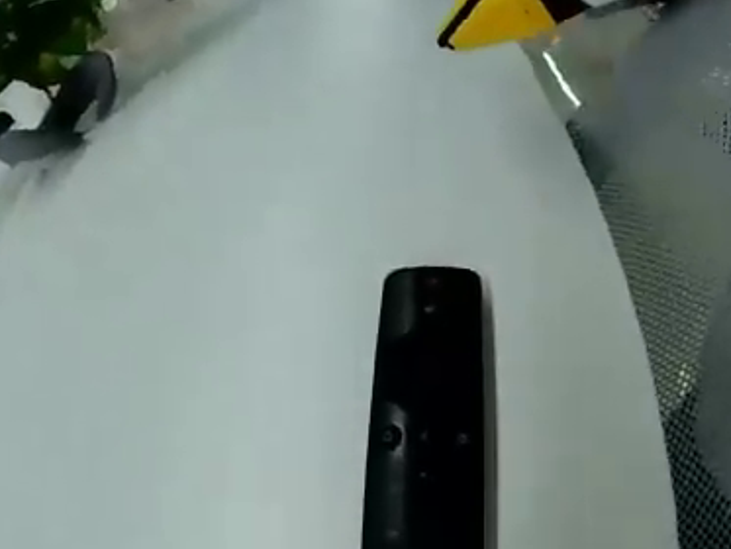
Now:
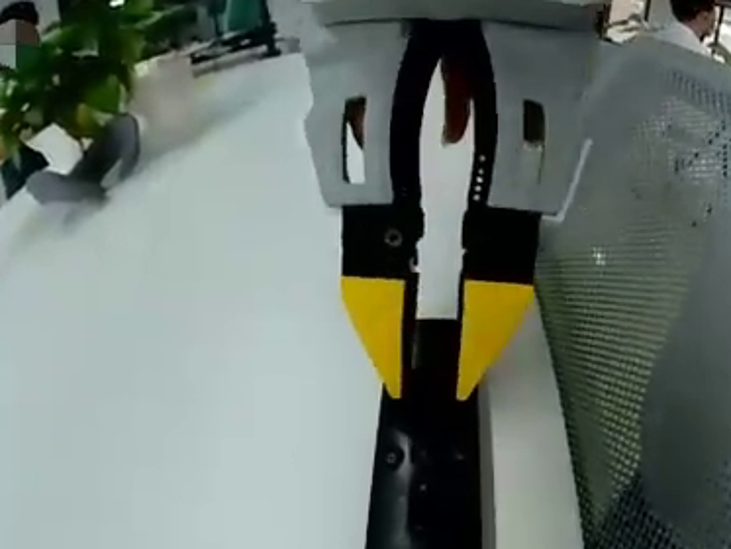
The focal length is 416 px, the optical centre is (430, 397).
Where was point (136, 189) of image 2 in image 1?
[116, 128]
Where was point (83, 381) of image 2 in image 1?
[88, 368]
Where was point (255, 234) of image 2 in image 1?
[267, 167]
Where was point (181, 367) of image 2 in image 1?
[205, 341]
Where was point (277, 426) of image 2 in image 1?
[337, 408]
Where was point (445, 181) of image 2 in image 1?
[480, 98]
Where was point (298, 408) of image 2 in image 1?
[359, 385]
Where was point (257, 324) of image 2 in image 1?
[290, 280]
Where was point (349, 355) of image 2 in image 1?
hidden
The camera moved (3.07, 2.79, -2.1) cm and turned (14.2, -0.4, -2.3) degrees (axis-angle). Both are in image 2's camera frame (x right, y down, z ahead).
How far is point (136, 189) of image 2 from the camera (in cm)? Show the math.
Same point in image 1: (116, 128)
Lens distortion: too large to triangulate
Estimated depth ≈ 33.9 cm
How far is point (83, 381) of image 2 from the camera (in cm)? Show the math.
Same point in image 1: (88, 368)
Lens distortion: too large to triangulate
Estimated depth ≈ 18.4 cm
